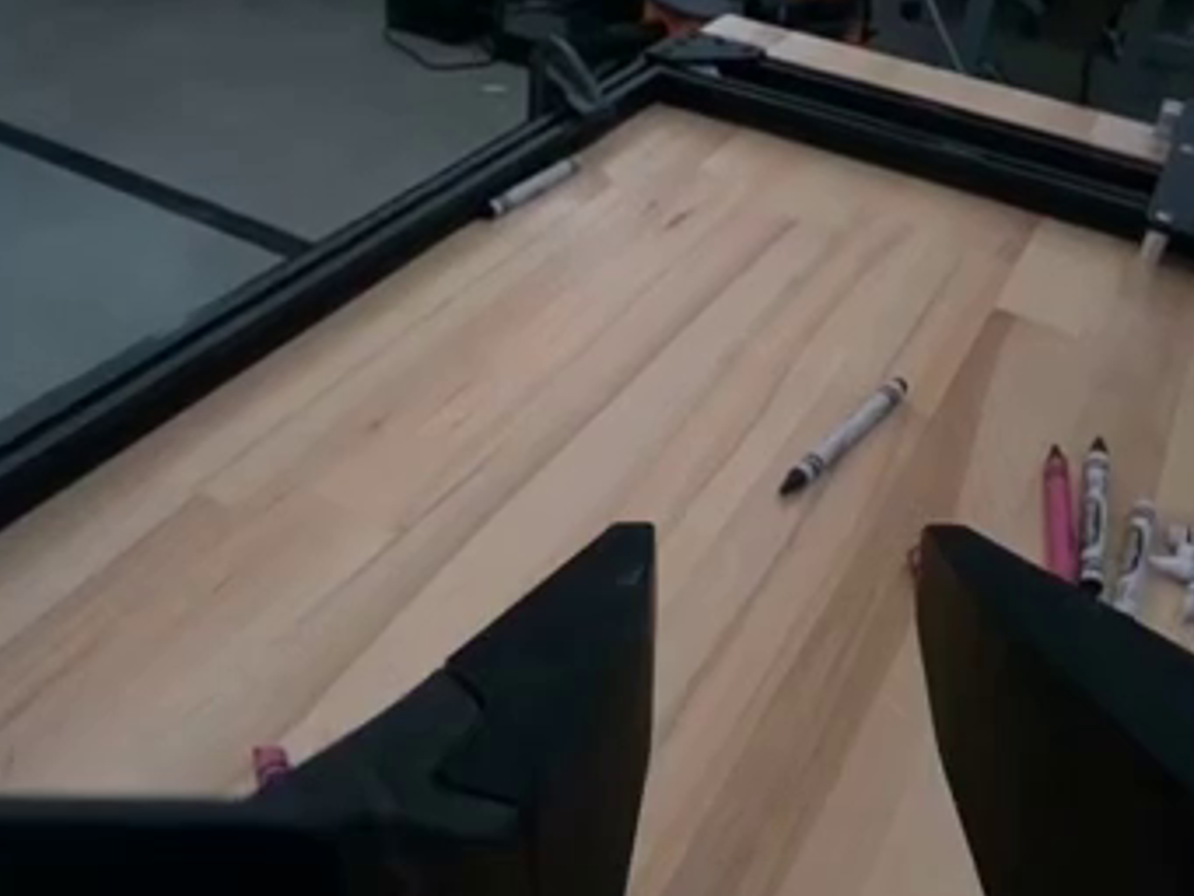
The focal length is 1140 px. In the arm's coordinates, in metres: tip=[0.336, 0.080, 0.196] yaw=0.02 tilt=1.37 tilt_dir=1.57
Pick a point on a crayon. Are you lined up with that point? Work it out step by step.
Crayon: pixel (891, 390)
Where the gripper would land if it went straight down: below the picture
Error right in the picture ≈ 0.091 m
Error up in the picture ≈ 0.322 m
Picture right, in the arm's axes = (cos(yaw), sin(yaw)) = (cos(0.02), sin(0.02)) = (1.000, 0.020)
Picture up, in the arm's axes = (-sin(yaw), cos(yaw)) = (-0.020, 1.000)
Move = error right * picture right + error up * picture up = 0.091 * (1.000, 0.020) + 0.322 * (-0.020, 1.000) = (0.085, 0.324) m
New position = tip + move = (0.336, 0.080) + (0.085, 0.324) = (0.421, 0.404) m
Length of the move = sqrt(0.085^2 + 0.324^2) = 0.335 m
Lined up (within 0.02 m)? 0.335 >= 0.02, so no
